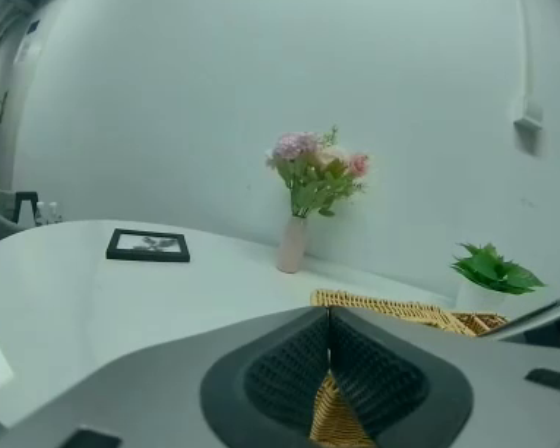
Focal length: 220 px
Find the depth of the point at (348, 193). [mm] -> 493 millimeters
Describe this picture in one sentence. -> A gripper with dark ridged fingers is over a white table that has a vase of flowers, a black picture frame, a woven item and a green potted plant on it, with a pale wall behind.
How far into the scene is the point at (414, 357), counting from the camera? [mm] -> 58 millimeters
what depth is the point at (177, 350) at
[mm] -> 72 millimeters
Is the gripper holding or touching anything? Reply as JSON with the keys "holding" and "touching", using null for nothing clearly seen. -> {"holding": null, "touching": null}
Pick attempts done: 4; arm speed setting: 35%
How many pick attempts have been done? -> 4 pick attempts have been done.
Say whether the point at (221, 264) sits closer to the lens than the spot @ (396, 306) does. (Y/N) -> N
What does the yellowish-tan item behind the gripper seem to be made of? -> It seems to be made of woven wicker or a similar material.
